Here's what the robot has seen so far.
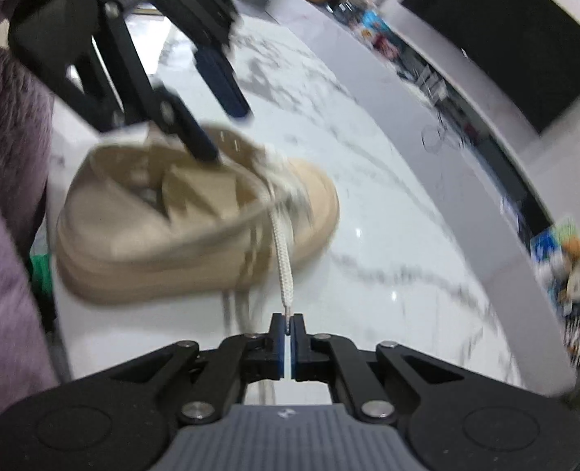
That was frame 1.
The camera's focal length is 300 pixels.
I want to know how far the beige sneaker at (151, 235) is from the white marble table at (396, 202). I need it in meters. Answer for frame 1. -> My estimate is 0.4 m.
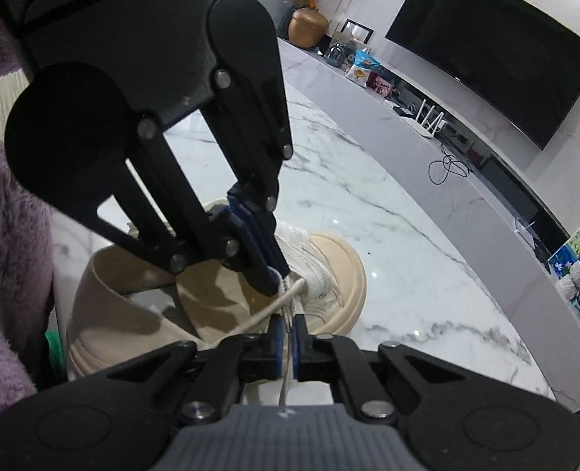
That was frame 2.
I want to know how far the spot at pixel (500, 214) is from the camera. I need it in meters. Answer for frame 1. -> Estimated at 1.2 m.
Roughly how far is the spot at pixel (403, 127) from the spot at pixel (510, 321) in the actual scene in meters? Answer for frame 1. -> approx 1.2 m
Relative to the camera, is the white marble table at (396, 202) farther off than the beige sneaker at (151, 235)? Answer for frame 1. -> Yes
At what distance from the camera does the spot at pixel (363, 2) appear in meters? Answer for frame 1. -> The spot at pixel (363, 2) sits about 1.8 m away.
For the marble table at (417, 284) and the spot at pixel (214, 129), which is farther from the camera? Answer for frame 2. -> The marble table at (417, 284), I'd say.
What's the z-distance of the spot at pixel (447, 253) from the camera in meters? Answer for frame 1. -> Maybe 0.5 m.
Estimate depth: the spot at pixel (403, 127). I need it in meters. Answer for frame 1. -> 1.6 m.
